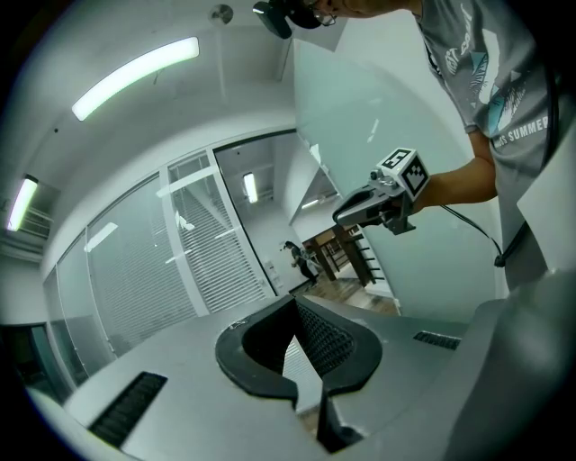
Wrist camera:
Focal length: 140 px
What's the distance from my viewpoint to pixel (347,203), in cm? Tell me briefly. Close to 26.1 cm.
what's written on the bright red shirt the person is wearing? the shirt is actually grey, and the readable part of its print includes the word "summer".
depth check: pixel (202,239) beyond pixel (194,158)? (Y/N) N
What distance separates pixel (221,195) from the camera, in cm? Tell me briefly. Estimated at 110.9 cm.
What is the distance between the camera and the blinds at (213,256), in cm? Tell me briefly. Around 97.1 cm.
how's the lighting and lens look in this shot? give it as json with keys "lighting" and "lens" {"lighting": "bright indoor ceiling lights", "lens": "wide fisheye with dark corners"}
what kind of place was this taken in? an indoor office-like space with glass partitions
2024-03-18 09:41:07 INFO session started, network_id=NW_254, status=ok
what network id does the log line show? the log line shows the network id NW_254.
